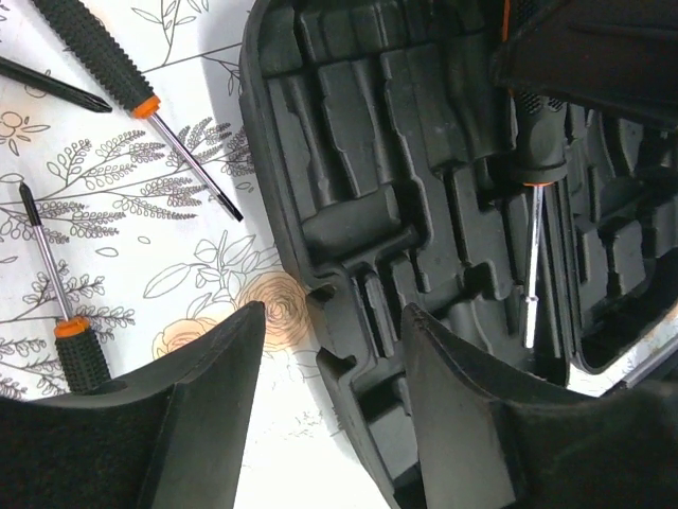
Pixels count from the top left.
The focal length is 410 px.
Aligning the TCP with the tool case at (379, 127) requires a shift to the right.
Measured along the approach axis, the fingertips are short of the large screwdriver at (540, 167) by 72 mm.
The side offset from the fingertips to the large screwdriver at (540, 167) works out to 96 mm to the right.
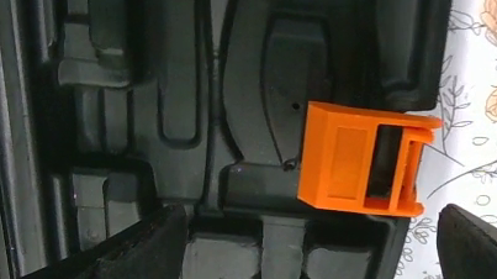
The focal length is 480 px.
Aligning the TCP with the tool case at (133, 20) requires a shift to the left.
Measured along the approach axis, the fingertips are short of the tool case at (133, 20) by 59 mm.
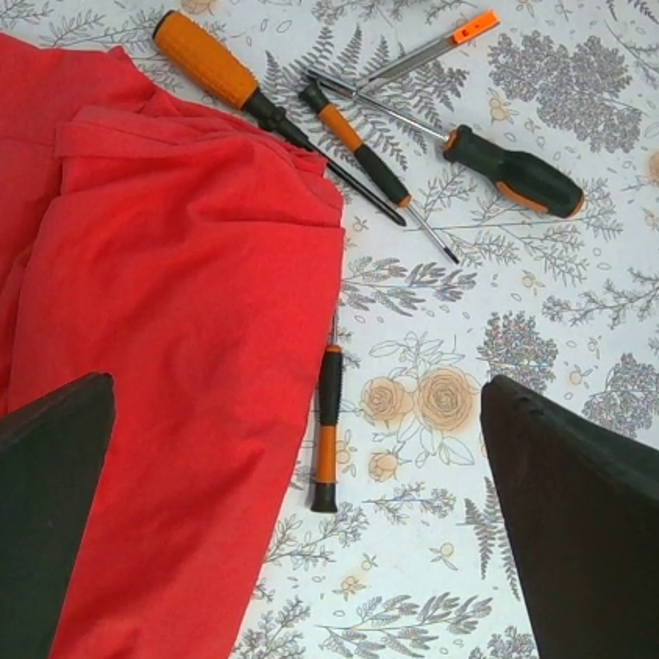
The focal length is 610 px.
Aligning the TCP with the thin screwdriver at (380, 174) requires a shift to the right.
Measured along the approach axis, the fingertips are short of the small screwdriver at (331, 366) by 118 mm.
